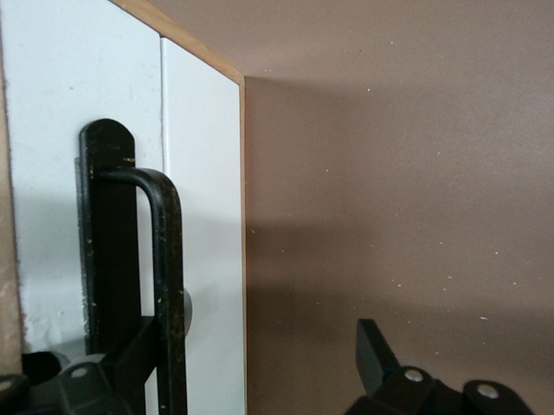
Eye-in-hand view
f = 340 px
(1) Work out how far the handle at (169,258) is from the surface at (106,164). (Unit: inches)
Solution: 1.9 in.
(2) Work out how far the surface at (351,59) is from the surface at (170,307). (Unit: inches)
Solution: 8.9 in.
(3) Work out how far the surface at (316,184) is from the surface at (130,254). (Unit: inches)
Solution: 6.4 in.
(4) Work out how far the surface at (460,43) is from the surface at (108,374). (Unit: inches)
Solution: 11.2 in.
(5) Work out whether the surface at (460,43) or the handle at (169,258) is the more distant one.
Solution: The surface at (460,43).
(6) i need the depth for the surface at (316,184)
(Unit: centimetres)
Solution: 27.7 cm.
